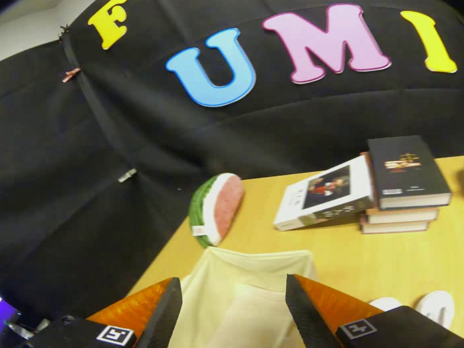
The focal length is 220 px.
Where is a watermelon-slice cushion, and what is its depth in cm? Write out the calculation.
Location: (217, 208)
Endpoints: (191, 198), (234, 217)
Apparent size = √((234 - 191)² + (217 - 198)²) = 47 px
Physical size ≈ 14.4 cm
Depth = focal length × physical size / apparent size = 220 × 14.4 / 47 = 67.4 cm
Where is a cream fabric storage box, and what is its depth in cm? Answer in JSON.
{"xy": [243, 303], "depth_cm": 39.9}
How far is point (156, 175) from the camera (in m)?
1.044
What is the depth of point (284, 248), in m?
0.507
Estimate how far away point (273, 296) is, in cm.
38.9
